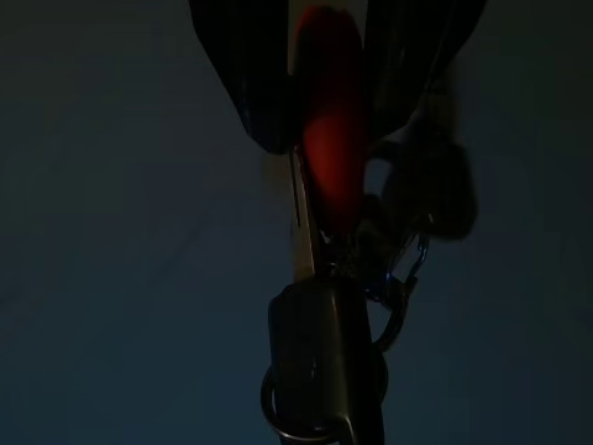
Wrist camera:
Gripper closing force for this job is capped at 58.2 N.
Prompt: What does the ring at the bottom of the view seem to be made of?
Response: Metal

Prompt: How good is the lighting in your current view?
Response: It is very dark, so many details are hard to make out.

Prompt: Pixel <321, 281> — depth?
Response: Estimated at 88 mm.

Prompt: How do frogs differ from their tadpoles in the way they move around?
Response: Tadpoles swim using their tails, while adult frogs use their legs to hop and swim.

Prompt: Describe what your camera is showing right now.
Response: In a dim scene, dark gripper fingers at the top surround a rounded red item, with a black-ended metal piece, rings and a clip hanging below against a plain bluish background.

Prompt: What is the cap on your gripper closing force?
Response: 58.2 N

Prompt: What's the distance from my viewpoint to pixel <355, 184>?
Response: I'd say 88 mm.

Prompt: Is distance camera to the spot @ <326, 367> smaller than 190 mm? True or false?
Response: True.

